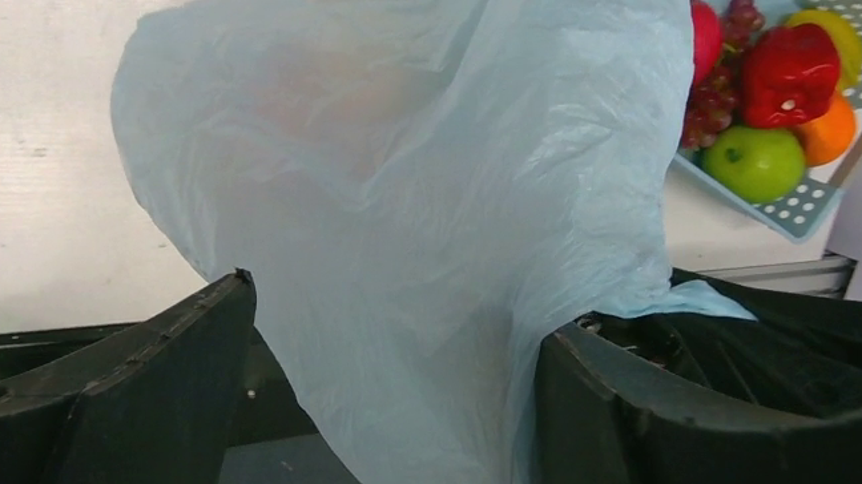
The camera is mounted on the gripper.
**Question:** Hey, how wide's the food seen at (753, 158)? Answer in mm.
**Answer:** 81 millimeters

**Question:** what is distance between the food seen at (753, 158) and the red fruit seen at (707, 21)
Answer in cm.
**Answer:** 14.5 centimeters

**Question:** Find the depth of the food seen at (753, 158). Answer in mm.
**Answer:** 514 millimeters

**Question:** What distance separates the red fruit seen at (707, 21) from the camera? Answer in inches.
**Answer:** 17.5 inches

